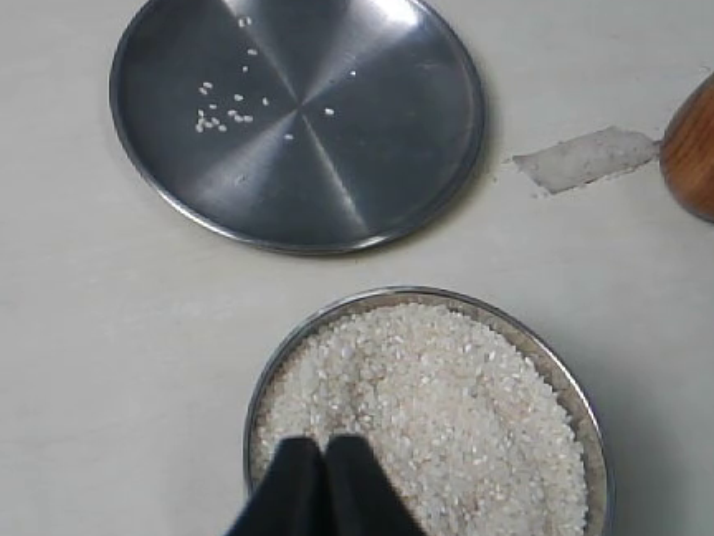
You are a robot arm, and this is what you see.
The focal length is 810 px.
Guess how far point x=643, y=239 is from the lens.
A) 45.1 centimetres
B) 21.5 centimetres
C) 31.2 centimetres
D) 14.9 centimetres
A
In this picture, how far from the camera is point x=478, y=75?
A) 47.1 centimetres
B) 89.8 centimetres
A
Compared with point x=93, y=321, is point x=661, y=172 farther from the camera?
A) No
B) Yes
B
